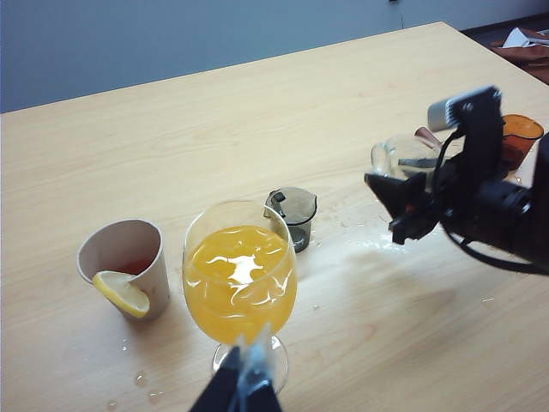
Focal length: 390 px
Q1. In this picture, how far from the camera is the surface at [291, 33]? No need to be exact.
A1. 198 cm

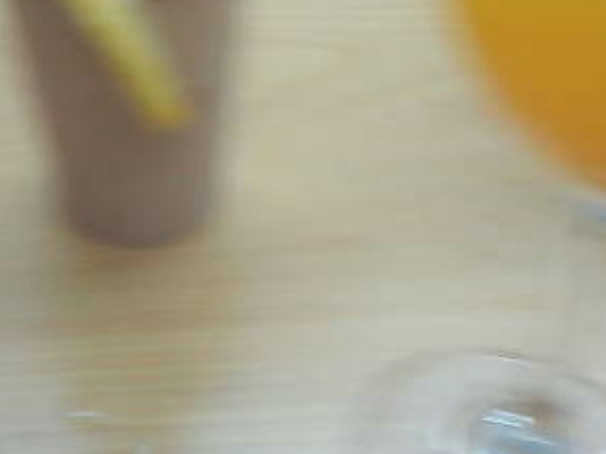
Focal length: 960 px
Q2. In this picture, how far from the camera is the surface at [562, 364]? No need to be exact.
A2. 27 cm

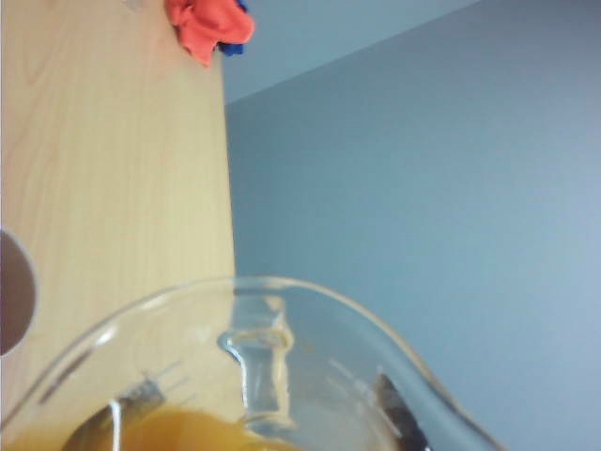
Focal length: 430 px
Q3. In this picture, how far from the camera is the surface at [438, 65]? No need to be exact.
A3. 205 cm

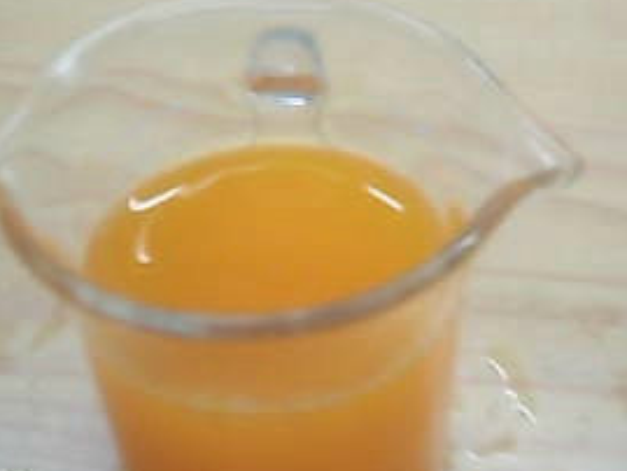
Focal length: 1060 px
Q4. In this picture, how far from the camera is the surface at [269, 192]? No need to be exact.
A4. 14 cm

